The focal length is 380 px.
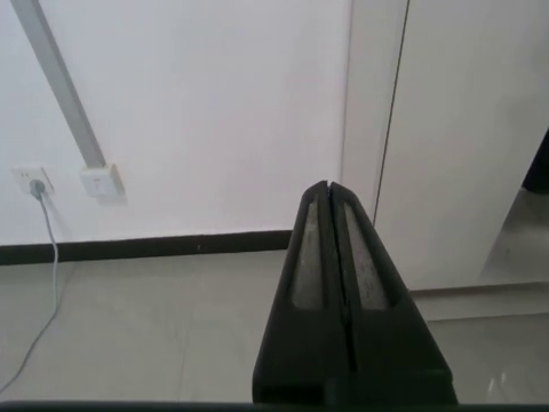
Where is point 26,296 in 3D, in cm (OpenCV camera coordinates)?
(-51.2, 18.9, 80.1)

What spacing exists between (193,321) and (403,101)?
1.842ft

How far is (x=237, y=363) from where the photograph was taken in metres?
0.678

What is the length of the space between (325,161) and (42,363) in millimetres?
640

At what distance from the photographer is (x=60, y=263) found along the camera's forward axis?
0.856m

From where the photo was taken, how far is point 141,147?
697 mm

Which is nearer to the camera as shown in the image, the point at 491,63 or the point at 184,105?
the point at 491,63

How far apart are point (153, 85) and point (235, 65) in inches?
5.46

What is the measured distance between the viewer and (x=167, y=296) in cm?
78.5

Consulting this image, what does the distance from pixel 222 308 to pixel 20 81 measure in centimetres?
52.3

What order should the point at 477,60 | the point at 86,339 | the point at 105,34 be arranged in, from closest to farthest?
1. the point at 477,60
2. the point at 105,34
3. the point at 86,339

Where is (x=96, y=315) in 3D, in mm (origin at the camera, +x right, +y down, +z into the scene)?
(-353, 217, 762)

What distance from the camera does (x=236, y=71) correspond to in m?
0.623

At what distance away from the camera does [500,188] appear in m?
0.505

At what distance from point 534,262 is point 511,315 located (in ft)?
0.429

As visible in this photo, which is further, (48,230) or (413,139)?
(48,230)

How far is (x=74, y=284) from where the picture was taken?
2.681 feet

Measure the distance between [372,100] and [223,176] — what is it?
384 mm

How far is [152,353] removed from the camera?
70.1cm

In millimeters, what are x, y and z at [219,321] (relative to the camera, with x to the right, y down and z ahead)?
(-109, 225, 739)

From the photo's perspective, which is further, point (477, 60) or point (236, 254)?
point (236, 254)

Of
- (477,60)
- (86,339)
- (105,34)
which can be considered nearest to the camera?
(477,60)

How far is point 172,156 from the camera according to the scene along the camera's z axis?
27.96 inches
